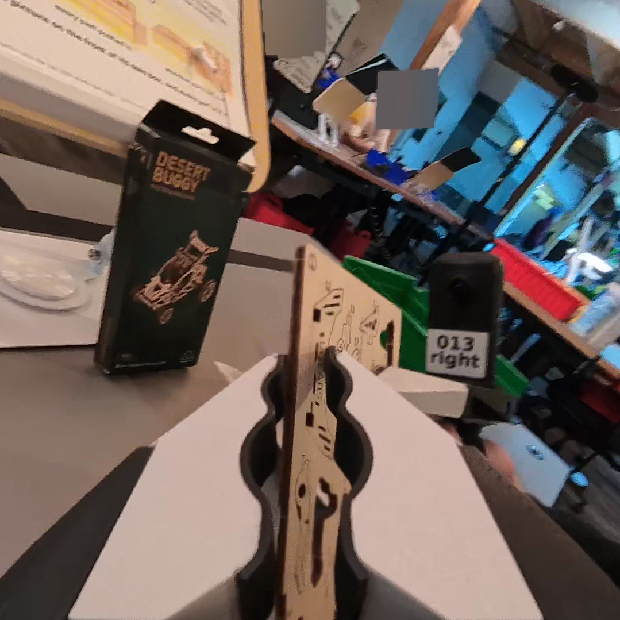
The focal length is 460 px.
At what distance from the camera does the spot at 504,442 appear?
76.6 centimetres

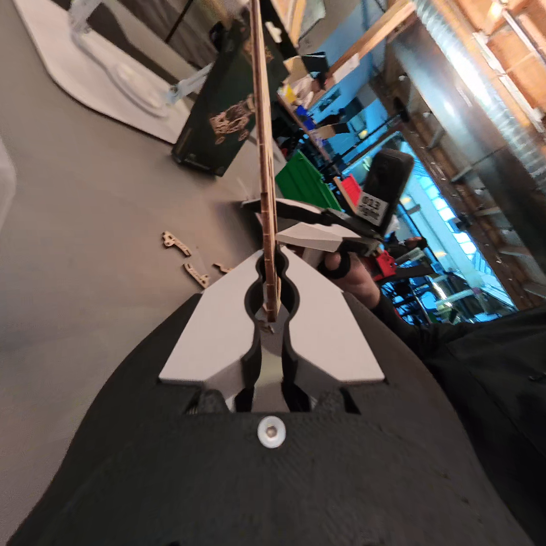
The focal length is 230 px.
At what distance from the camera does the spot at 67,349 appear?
13.6 centimetres

